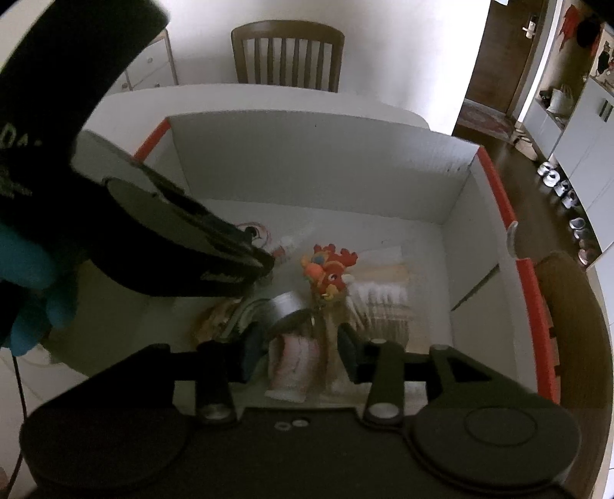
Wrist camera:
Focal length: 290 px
- the surface at (408, 262) z distance from camera: 251 millimeters
- lens-to-surface at (357, 232) distance: 269 millimeters
- real distance the surface at (156, 180) to the surface at (528, 339): 222 millimeters
- range delta the surface at (502, 107) minus the surface at (156, 180): 1848 millimeters
- camera-to-surface at (250, 122) distance: 211 millimeters
- the surface at (446, 370) vs the surface at (528, 339) nearer: the surface at (446, 370)
